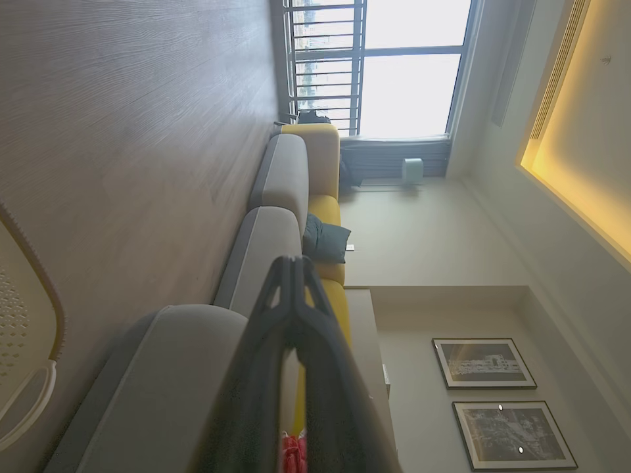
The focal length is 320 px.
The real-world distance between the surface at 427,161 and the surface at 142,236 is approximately 3.3m.
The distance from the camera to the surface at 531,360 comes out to 2.2m.
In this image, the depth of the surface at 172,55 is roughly 1.0m.
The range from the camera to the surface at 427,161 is 3.6m.
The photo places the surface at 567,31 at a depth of 2.3m.
